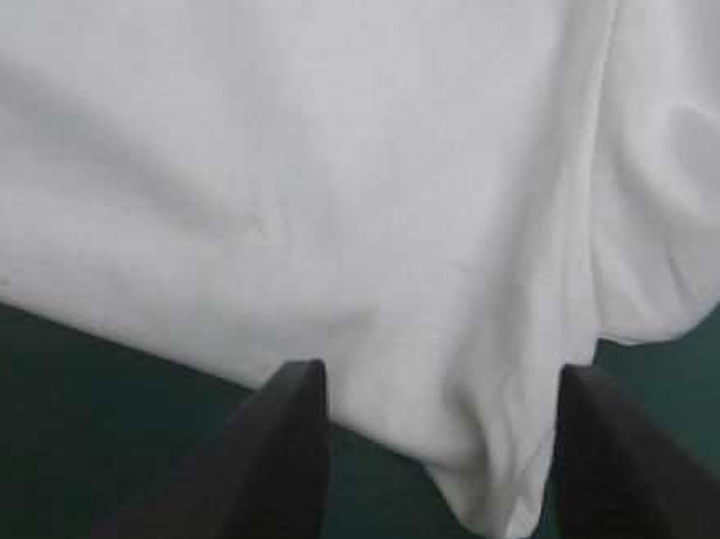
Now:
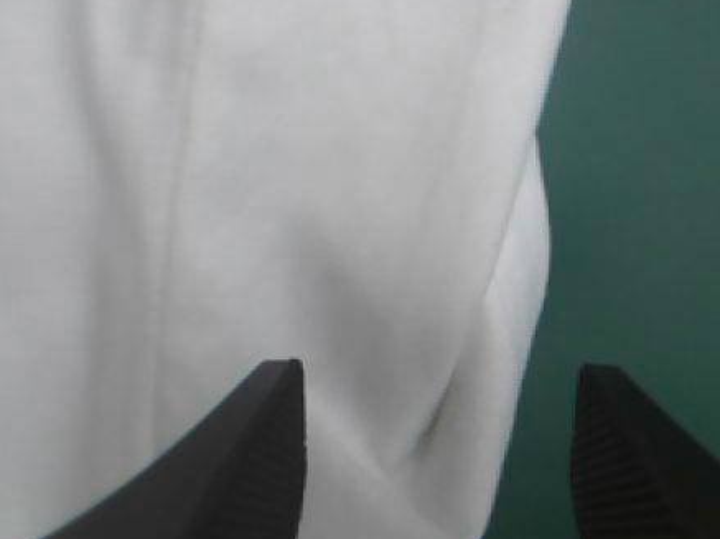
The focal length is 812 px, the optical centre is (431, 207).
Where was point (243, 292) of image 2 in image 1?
[664, 20]
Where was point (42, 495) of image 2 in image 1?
[517, 139]
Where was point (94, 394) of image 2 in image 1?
[560, 77]
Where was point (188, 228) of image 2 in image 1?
out of view
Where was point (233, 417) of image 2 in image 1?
on the gripper
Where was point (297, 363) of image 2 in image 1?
on the gripper
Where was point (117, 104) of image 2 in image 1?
out of view
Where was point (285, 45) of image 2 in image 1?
out of view
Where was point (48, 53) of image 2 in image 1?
out of view
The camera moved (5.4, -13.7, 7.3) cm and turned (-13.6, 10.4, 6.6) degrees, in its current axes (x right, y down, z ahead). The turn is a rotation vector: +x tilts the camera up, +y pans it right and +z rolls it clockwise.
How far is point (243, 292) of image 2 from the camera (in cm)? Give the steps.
Same point in image 1: (664, 20)
Lens distortion: small
Without the rotation = (664, 20) rotated by (13.6, -10.4, -6.6) degrees = (489, -208)
Parallax in y = -208 - 292 = -500 px
Pixels from centre = -208 - 207 = -415 px
Depth = (focal length · move down - pixels from centre · move ahead) / parallax = (812 · (-13.7) - (-415) · 7.3) / (-500) = (-11124.4 - (-3029.5)) / (-500) = -8094.9 / (-500) = 16.2 cm
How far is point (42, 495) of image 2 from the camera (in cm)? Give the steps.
Same point in image 1: (517, 139)
Lens distortion: small
Without the rotation = (517, 139) rotated by (13.6, -10.4, -6.6) degrees = (349, -64)
Parallax in y = -64 - 495 = -559 px
Pixels from centre = -64 - 207 = -271 px
Depth = (focal length · move down - pixels from centre · move ahead) / parallax = (812 · (-13.7) - (-271) · 7.3) / (-559) = (-11124.4 - (-1978.3)) / (-559) = -9146.1 / (-559) = 16.4 cm
